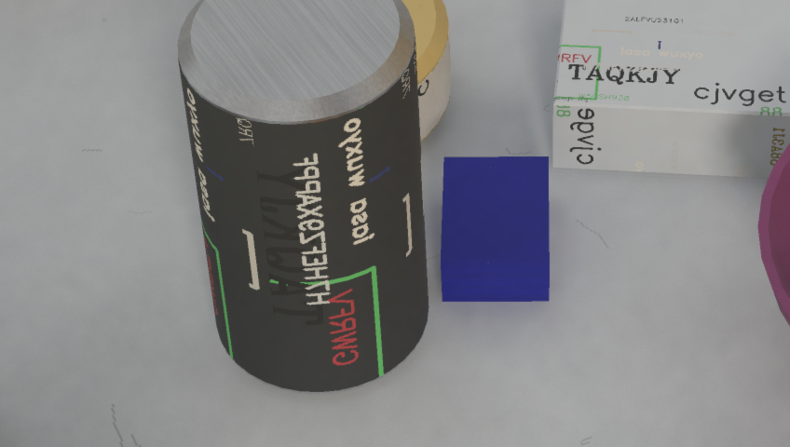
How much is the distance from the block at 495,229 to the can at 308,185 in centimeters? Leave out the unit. 10.5
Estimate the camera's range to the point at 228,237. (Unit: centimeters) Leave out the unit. 71.1
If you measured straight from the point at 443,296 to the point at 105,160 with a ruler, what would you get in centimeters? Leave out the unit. 13.1
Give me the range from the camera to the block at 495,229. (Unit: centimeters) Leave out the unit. 77.1
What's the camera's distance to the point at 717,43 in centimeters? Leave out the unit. 80.9
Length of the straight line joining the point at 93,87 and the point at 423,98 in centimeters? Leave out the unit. 12.1
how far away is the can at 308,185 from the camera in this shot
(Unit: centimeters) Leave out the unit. 68.3
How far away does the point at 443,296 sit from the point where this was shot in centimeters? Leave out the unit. 77.5
